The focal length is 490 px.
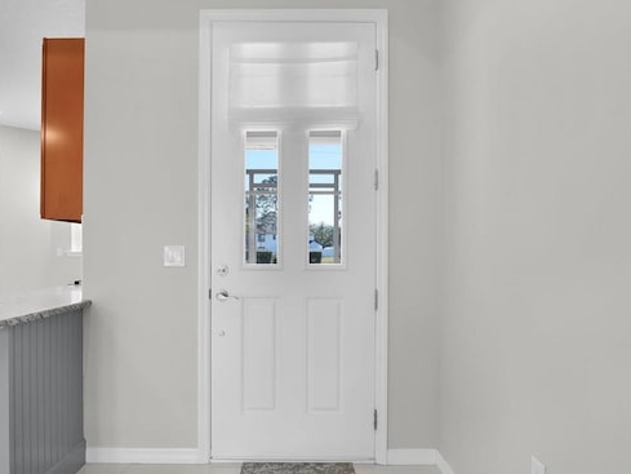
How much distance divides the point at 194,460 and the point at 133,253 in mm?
1180

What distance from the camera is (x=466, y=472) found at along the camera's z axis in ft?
7.25

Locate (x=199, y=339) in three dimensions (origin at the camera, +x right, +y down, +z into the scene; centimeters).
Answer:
(-64, 56, 263)

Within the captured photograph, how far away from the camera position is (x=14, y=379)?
1952 mm

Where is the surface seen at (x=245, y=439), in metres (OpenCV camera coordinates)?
(-0.38, 1.11, 2.63)

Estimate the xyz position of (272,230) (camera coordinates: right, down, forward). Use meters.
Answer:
(-0.24, -0.03, 2.72)

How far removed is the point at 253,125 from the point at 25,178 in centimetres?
471

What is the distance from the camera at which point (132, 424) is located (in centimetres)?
261

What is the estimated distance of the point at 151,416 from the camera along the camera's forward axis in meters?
2.61

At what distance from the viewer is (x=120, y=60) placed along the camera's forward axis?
8.76 ft

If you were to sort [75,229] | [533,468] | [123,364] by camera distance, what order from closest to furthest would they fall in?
[533,468]
[123,364]
[75,229]

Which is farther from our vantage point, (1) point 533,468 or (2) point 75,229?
(2) point 75,229

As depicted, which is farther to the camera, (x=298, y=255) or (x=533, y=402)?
(x=298, y=255)

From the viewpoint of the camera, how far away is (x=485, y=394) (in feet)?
6.60

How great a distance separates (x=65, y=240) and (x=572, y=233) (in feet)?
20.5

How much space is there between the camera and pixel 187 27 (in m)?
2.69

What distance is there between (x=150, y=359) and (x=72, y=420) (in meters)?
0.49

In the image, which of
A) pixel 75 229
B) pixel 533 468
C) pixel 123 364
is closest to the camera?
pixel 533 468

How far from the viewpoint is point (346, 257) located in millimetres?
2705

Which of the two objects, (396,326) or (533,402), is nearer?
(533,402)

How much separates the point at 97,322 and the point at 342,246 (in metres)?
1.42

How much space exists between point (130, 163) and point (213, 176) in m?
0.46

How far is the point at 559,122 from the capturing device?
4.98 ft
